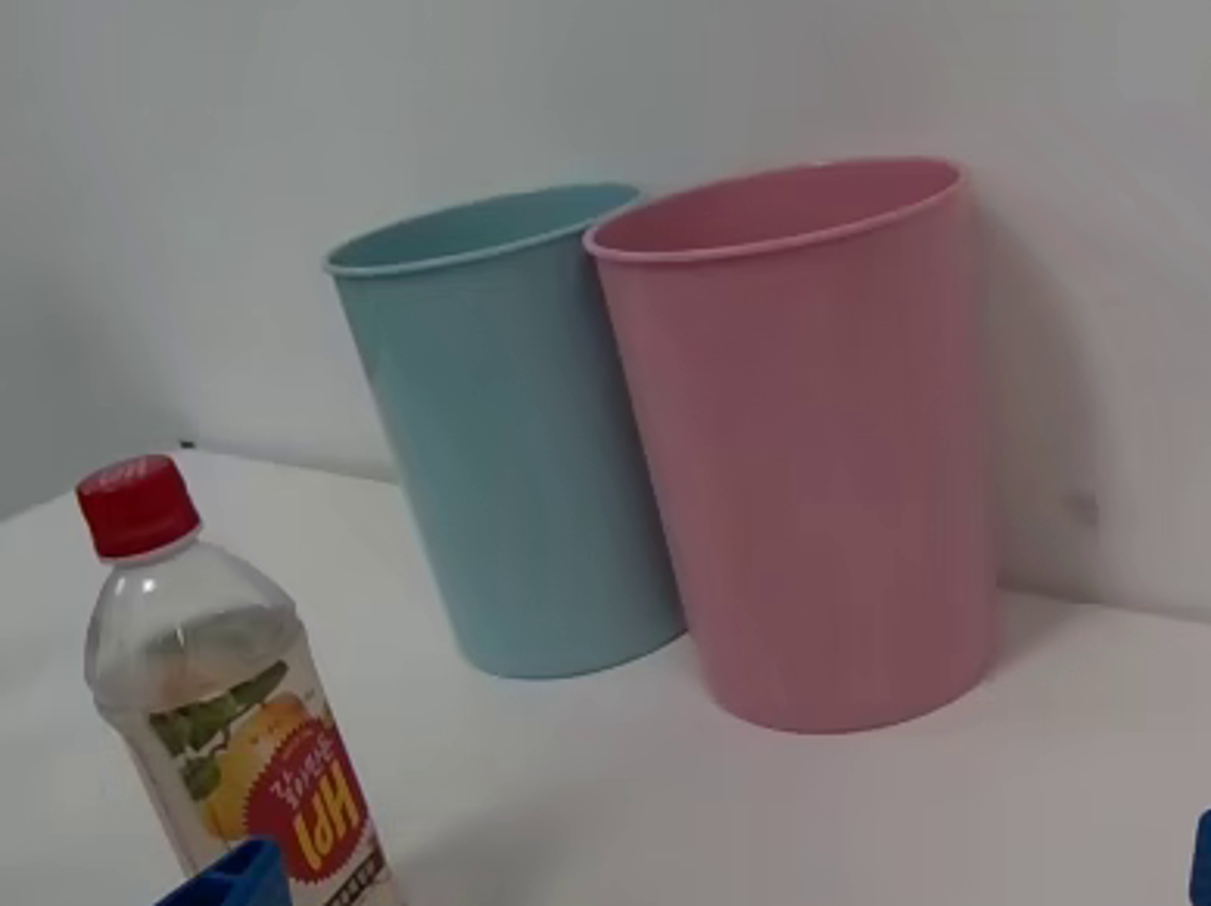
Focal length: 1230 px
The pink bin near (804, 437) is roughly 14.9 cm across.
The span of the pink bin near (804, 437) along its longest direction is 27.0 cm.
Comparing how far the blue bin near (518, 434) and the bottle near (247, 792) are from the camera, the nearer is the bottle.
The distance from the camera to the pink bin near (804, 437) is 49.1 cm.
